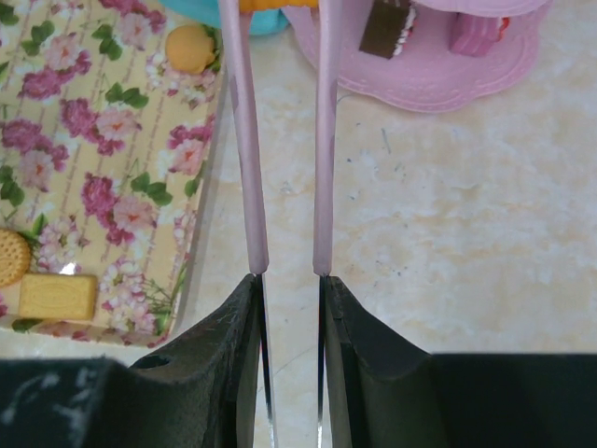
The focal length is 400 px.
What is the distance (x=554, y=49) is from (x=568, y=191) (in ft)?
0.466

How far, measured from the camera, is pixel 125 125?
0.350 m

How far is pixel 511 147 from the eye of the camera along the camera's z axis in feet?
1.213

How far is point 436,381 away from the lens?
3.7 centimetres

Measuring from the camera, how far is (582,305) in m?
0.352

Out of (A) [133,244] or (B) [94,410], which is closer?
(B) [94,410]

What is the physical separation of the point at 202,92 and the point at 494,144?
0.888 feet

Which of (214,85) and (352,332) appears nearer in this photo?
(352,332)

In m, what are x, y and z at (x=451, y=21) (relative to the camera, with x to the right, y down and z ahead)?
(0.145, -0.191, 0.375)

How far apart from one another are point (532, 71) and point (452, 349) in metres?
0.275

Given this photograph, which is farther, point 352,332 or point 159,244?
point 159,244

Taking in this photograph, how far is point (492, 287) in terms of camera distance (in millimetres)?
350

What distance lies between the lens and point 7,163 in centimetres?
34.2

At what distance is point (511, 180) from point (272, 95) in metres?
0.232

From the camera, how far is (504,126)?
0.372 meters

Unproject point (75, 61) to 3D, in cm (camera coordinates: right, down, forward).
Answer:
(-19.7, -14.3, 35.7)

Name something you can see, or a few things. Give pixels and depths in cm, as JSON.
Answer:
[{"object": "pink snack", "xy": [471, 32], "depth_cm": 35.5}, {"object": "brown snack", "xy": [381, 28], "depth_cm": 34.3}]

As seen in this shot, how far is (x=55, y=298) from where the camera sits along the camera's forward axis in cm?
32.1
